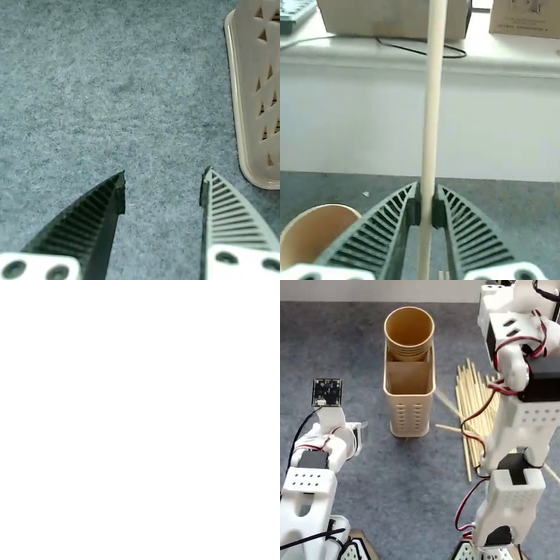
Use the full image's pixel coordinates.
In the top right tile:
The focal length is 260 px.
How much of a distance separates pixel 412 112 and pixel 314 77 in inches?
5.93

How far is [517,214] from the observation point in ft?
1.482

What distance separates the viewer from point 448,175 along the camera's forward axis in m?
0.517

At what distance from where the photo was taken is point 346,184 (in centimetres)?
52.6

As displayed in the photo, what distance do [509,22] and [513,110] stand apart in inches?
5.15

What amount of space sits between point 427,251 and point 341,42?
0.307 m

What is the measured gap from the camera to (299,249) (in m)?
0.265

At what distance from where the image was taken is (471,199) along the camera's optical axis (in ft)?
1.579

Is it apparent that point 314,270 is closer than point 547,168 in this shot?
Yes

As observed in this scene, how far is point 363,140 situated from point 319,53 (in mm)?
168

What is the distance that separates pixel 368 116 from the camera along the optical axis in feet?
1.455

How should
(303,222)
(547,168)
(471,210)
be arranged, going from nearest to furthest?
(471,210), (303,222), (547,168)

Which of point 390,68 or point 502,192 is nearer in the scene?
point 390,68

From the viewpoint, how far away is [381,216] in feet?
0.343

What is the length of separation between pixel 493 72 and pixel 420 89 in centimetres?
11.1

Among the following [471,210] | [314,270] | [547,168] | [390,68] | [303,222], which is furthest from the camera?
[547,168]

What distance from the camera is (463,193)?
493mm

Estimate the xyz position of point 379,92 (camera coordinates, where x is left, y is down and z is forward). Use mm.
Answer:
(62, -72, 411)

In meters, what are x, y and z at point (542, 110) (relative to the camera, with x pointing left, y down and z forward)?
(-0.193, -0.047, 0.400)

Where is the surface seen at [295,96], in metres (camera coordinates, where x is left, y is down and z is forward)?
(0.193, -0.068, 0.431)

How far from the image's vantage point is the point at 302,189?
1.708 ft

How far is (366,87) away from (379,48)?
0.077 metres

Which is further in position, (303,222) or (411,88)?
(411,88)
